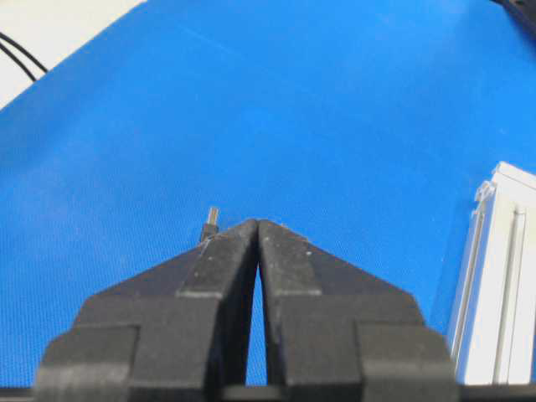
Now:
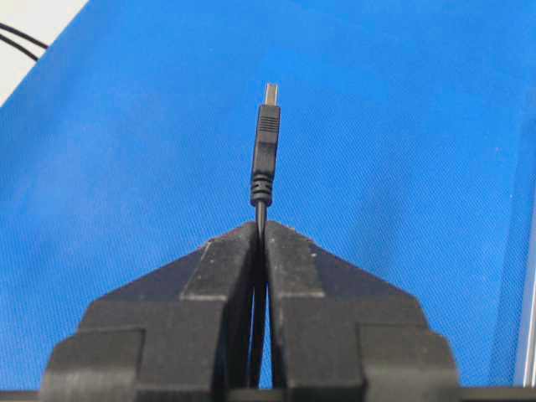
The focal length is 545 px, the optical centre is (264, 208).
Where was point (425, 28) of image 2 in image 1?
[383, 112]
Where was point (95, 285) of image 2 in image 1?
[59, 281]
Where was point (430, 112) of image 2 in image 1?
[380, 180]
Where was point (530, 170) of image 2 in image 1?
[461, 240]
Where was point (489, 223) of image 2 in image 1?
[423, 278]
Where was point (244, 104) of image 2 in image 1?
[220, 148]
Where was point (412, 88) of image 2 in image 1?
[367, 158]
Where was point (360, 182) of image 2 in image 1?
[314, 227]
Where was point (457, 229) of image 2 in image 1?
[395, 279]
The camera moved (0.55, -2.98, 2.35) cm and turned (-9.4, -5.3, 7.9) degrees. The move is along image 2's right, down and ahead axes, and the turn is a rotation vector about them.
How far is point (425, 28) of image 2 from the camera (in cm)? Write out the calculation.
Same point in image 1: (383, 112)
Lens distortion: small
Without the rotation = (383, 112) rotated by (9.4, 5.3, -7.9) degrees = (422, -8)
Shift in y = -8 - 28 = -36 px
Pixels from centre = -8 - 208 = -216 px
Depth = (focal length * move down - pixels from centre * move ahead) / shift = (545 * (-2.98) - (-216) * 2.35) / (-36) = (-1624.1 - (-507.6)) / (-36) = -1116.5 / (-36) = 31.0 cm
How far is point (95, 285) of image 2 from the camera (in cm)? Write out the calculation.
Same point in image 1: (59, 281)
Lens distortion: small
Without the rotation = (59, 281) rotated by (9.4, 5.3, -7.9) degrees = (122, 213)
Shift in y = 213 - 285 = -72 px
Pixels from centre = 213 - 208 = 5 px
Depth = (focal length * move down - pixels from centre * move ahead) / shift = (545 * (-2.98) - 5 * 2.35) / (-72) = (-1624.1 - 11.75) / (-72) = -1635.85 / (-72) = 22.7 cm
